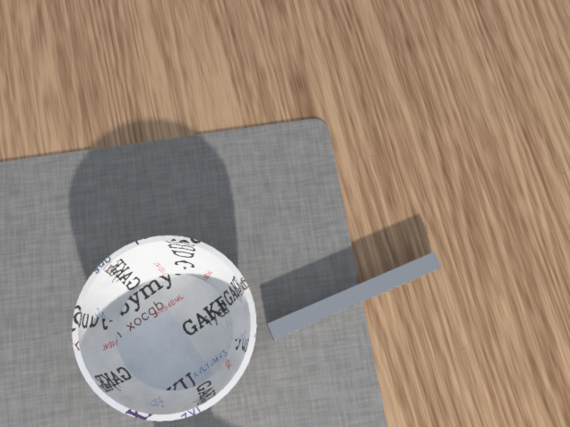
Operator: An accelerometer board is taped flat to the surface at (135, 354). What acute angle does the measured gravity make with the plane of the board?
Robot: 90°.
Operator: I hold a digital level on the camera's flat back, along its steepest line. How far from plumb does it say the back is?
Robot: 74°.
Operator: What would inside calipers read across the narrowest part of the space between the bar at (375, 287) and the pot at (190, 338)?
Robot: 1.4 centimetres.
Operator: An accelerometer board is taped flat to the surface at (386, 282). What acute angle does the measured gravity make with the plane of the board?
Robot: 90°.
